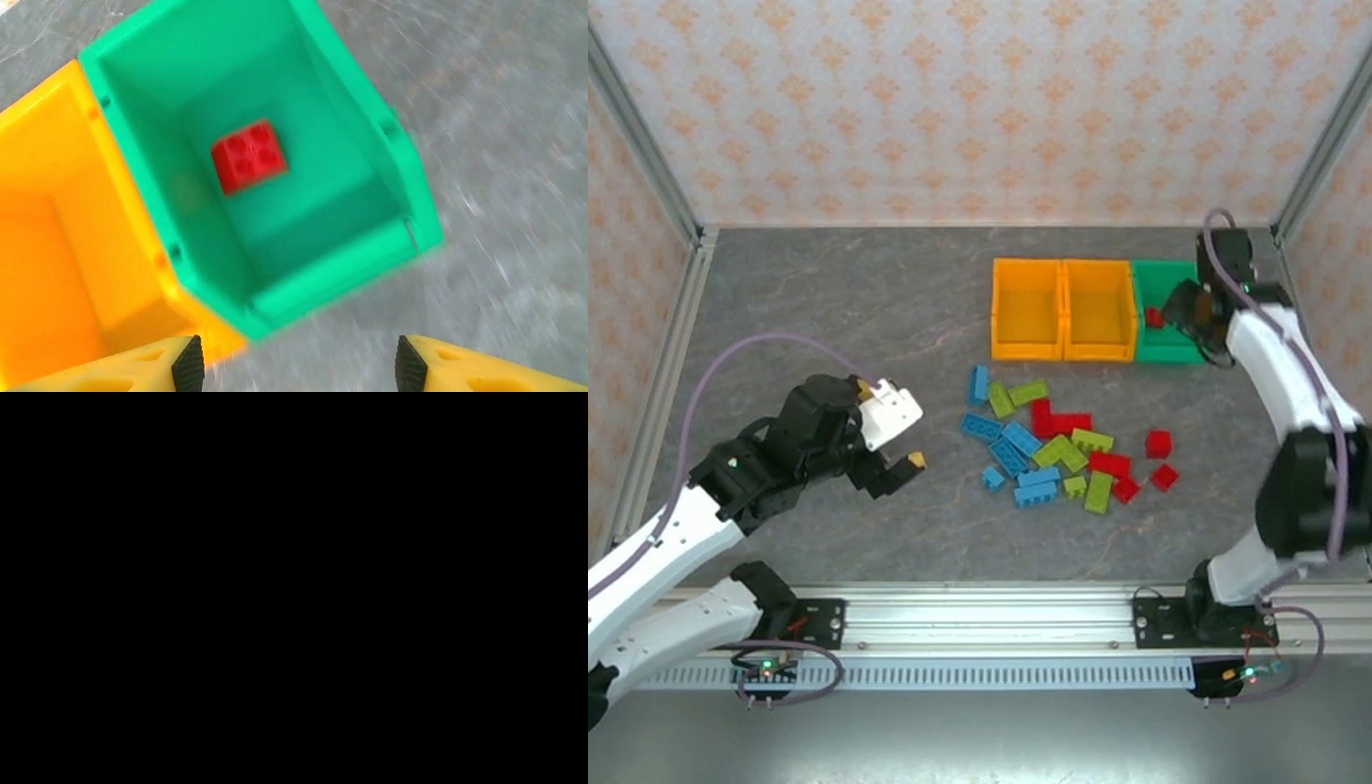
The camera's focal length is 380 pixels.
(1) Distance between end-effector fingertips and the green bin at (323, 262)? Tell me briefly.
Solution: Measured from the fingertips, the green bin at (323, 262) is 10.7 centimeters away.
